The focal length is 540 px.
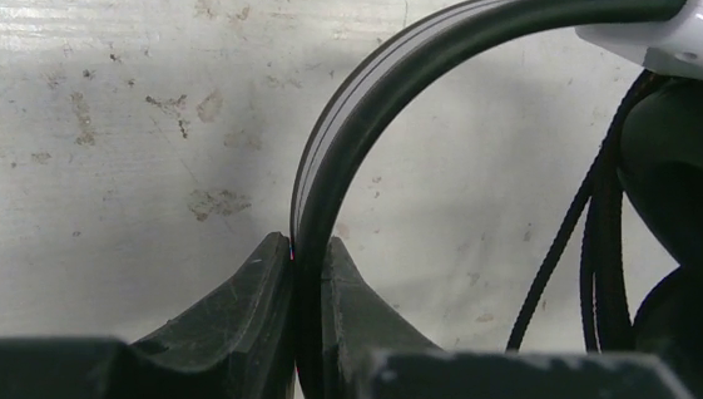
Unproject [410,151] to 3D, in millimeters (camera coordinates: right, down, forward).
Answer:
(24, -20, 222)

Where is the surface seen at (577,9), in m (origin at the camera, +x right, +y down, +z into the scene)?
(0.049, -0.041, 0.119)

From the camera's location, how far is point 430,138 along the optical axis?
0.23 metres

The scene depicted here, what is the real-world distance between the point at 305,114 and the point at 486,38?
0.09 meters

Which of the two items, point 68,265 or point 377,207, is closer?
point 68,265

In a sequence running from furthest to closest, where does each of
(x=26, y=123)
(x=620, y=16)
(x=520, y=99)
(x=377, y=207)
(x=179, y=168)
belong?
(x=520, y=99)
(x=377, y=207)
(x=179, y=168)
(x=26, y=123)
(x=620, y=16)

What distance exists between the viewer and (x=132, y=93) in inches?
6.32

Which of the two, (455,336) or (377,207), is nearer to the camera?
(377,207)

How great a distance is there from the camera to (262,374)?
0.234 ft

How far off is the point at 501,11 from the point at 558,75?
157 mm

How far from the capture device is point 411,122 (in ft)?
0.72

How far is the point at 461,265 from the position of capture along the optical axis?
250 mm

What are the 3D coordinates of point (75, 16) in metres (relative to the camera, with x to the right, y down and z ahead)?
(-0.079, -0.052, 0.148)

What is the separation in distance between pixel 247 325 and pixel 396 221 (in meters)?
0.15

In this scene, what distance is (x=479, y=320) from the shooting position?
263mm

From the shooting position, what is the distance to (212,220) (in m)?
0.18

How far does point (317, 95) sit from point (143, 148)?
64 millimetres

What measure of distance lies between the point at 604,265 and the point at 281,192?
0.11 meters

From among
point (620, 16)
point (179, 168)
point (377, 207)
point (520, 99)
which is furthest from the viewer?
point (520, 99)

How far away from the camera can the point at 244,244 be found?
7.49 inches

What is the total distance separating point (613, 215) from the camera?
175 mm

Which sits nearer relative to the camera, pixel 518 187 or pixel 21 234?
pixel 21 234
